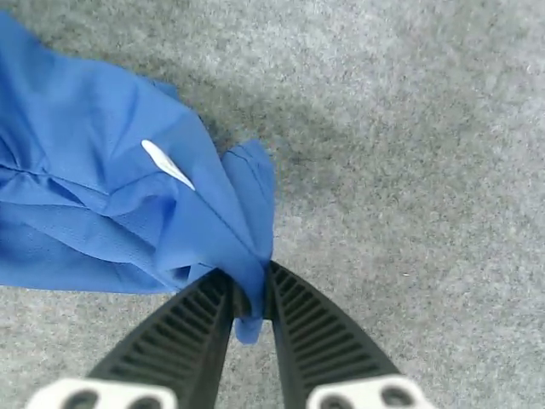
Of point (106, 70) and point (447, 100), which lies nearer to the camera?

point (106, 70)

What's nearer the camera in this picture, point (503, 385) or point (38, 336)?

point (38, 336)

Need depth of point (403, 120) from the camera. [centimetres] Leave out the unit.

23.0

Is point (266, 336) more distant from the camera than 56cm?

No

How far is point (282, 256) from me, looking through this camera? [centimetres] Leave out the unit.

23.2

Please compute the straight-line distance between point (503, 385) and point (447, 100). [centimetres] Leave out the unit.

20.2

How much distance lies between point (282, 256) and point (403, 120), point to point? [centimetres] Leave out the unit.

10.9

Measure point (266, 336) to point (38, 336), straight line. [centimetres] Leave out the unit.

13.1

